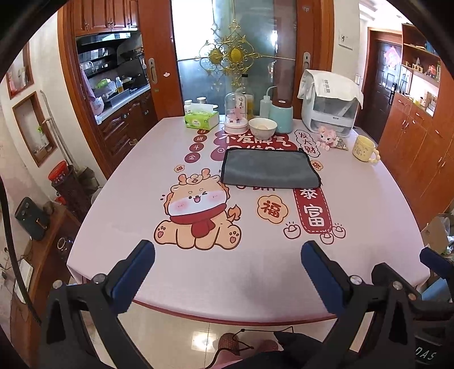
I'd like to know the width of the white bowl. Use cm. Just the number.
10.2
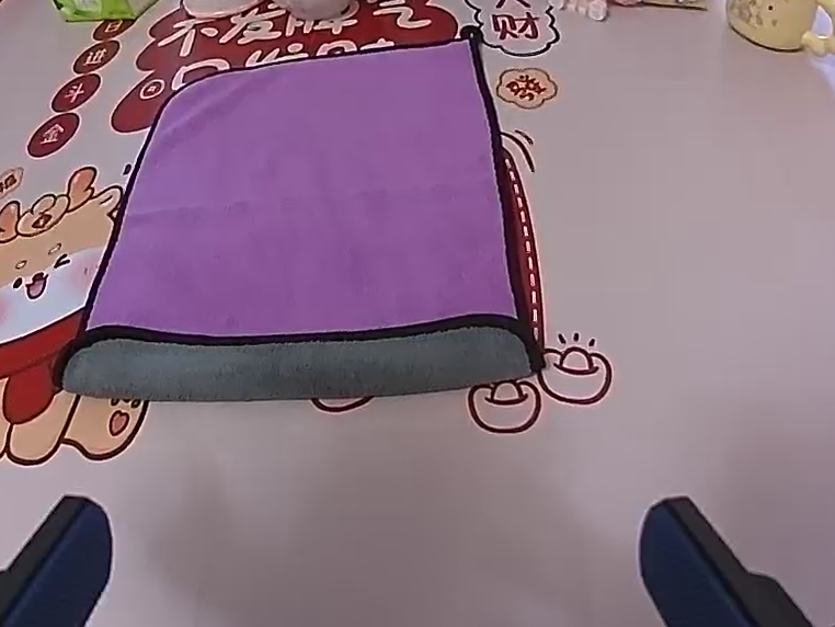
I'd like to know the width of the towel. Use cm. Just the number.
29.7
